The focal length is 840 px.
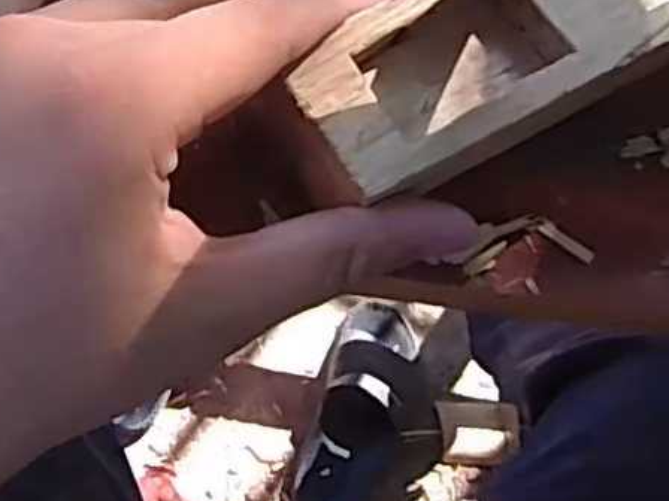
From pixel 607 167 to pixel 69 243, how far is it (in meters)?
0.146

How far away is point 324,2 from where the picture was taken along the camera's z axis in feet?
0.616

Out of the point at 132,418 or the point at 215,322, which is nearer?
the point at 215,322

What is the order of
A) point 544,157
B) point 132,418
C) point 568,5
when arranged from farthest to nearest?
point 132,418, point 544,157, point 568,5

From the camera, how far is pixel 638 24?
0.668 ft

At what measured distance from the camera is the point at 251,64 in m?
0.170

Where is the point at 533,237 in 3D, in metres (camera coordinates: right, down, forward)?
(0.048, -0.004, 0.229)

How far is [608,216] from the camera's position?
234 millimetres

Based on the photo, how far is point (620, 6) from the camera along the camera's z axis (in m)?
0.204

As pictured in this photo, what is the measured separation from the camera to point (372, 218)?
187 millimetres

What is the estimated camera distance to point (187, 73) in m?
0.159

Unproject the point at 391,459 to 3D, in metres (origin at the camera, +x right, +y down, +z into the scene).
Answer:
(0.058, 0.247, 1.068)

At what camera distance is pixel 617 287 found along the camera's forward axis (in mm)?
230

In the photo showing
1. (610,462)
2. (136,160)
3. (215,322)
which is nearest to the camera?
(136,160)

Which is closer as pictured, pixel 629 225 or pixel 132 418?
pixel 629 225

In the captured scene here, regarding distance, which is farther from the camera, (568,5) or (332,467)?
(332,467)

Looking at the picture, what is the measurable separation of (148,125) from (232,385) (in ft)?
3.133

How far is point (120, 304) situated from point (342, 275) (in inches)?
2.00

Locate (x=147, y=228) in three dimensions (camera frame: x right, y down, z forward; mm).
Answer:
(-37, -4, 161)

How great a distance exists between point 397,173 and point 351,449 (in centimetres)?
90.8

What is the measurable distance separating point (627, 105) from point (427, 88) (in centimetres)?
6.6

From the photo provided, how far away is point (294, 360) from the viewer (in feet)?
3.611

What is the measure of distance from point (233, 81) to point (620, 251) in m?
0.115
